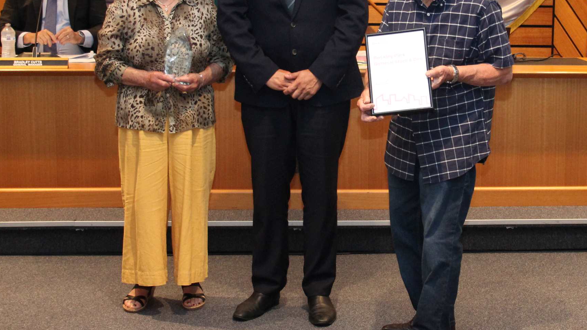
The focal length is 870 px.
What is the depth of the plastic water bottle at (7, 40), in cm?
448.8
